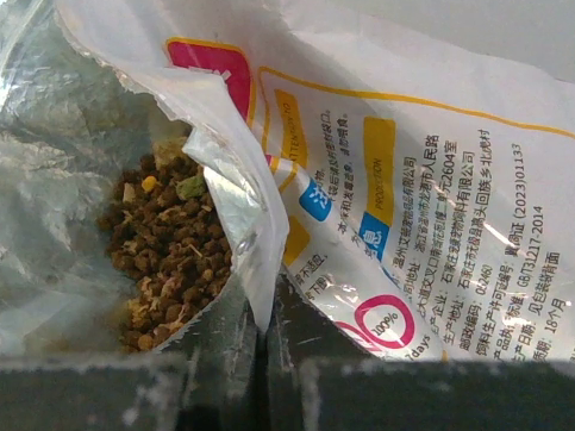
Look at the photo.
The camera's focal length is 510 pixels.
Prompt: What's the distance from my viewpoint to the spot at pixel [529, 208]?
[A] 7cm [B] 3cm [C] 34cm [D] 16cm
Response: [D] 16cm

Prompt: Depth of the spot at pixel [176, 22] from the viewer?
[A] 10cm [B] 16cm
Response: [B] 16cm

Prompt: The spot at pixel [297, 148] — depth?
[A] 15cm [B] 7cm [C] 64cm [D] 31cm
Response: [A] 15cm

